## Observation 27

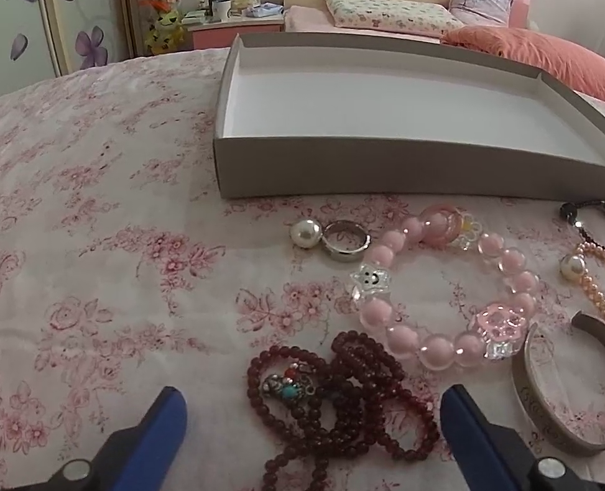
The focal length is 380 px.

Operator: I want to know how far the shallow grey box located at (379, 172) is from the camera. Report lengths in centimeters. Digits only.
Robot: 18.3
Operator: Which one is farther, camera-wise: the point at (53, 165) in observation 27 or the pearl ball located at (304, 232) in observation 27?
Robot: point at (53, 165) in observation 27
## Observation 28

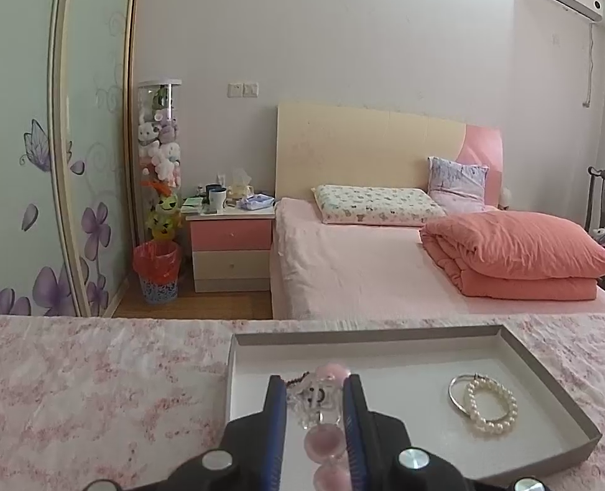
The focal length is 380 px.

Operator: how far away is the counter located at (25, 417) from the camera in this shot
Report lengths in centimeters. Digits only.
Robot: 27.4
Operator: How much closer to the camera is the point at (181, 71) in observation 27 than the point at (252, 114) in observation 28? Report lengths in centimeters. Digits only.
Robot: 182.6
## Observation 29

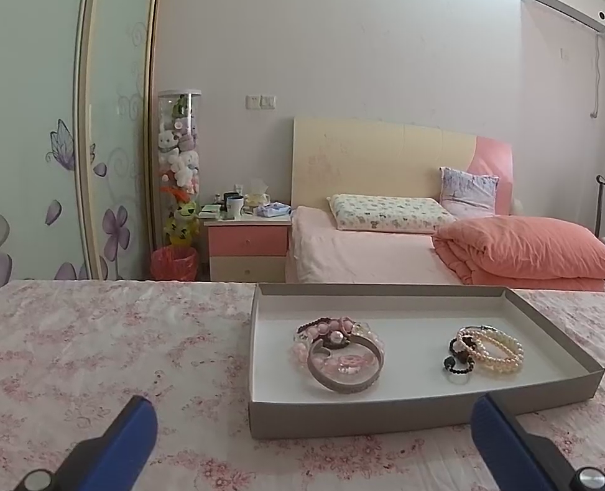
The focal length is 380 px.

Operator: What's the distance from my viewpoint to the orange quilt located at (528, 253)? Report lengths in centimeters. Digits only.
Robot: 119.4
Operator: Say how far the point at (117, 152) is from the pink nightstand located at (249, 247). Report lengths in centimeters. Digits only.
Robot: 87.6
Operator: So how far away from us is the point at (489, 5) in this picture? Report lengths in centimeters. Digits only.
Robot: 208.2
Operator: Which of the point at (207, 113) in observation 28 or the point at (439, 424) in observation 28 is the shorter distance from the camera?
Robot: point at (439, 424) in observation 28
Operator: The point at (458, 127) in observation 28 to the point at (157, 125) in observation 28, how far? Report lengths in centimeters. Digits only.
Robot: 180.9
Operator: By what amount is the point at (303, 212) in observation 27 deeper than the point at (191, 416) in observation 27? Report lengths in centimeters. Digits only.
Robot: 7.1
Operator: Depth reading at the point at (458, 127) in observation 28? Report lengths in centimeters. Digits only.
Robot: 224.2
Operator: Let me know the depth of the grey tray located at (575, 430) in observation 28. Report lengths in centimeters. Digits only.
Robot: 26.7
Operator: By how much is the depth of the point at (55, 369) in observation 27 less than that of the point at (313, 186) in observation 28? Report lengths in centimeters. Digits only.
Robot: 213.0
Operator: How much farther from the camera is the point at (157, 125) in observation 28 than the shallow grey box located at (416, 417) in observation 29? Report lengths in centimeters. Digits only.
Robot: 165.7
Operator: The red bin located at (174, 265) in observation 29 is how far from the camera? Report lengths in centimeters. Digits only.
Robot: 195.7
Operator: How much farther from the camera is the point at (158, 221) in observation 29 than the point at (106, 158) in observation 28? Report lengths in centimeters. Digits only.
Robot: 58.5
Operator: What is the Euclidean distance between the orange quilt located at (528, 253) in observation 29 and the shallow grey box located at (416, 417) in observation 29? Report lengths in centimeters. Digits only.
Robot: 119.5
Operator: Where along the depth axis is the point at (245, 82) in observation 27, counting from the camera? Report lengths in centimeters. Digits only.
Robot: 29.7
